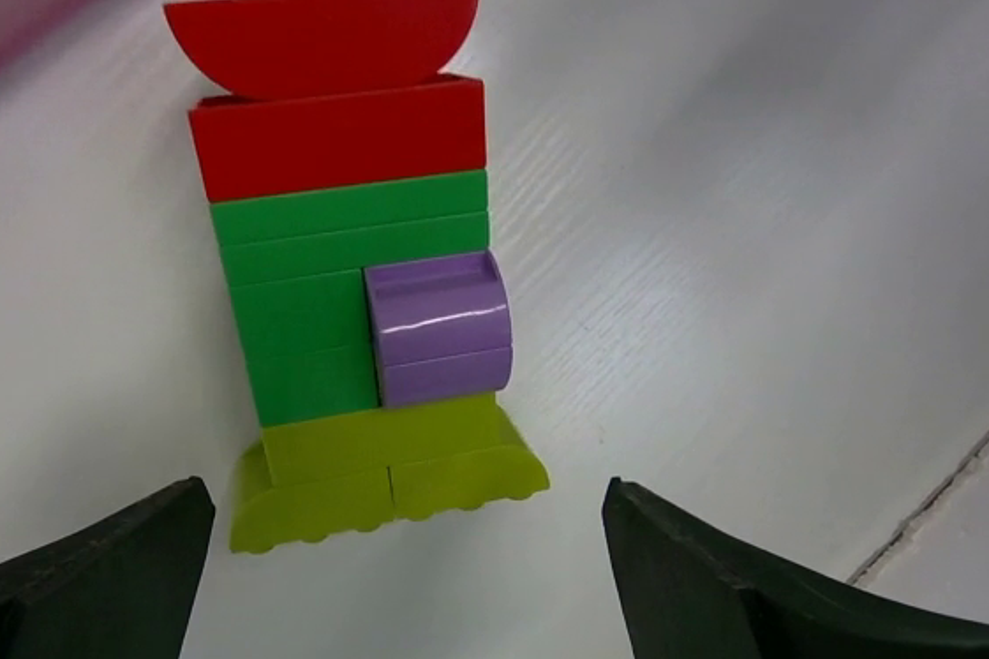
If a loop walks image rows from top to bottom, which of the green square brick at (x=325, y=383) or the small green brick at (x=305, y=214) does it hit first?
the small green brick
Of the two sideways gaps around the small green brick at (x=305, y=214), is the gap to the left border the larger one?
no
